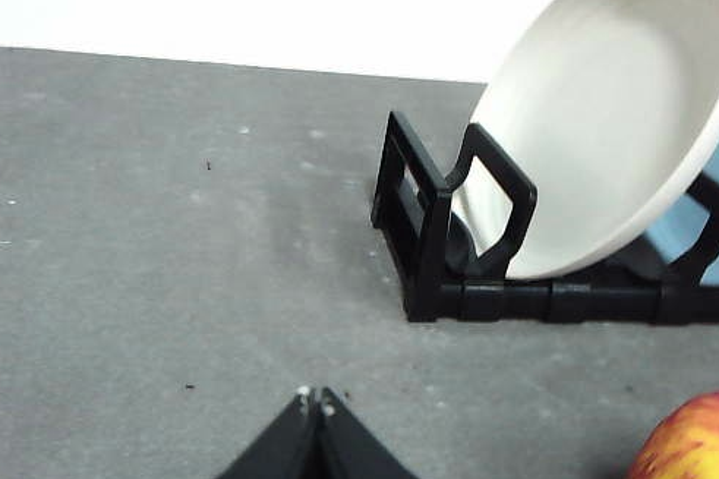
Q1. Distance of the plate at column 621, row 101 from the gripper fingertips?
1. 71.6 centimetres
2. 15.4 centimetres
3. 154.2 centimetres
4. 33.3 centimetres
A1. 4

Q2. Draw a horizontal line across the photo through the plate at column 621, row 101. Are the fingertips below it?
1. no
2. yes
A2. 2

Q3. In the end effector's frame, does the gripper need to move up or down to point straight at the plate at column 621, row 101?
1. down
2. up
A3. 2

